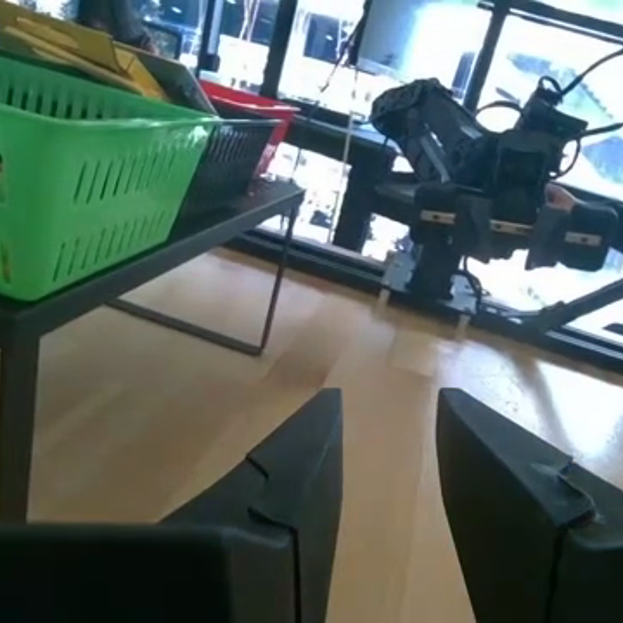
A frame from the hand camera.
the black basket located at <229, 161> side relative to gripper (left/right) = left
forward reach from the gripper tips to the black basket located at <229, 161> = 20.8 cm
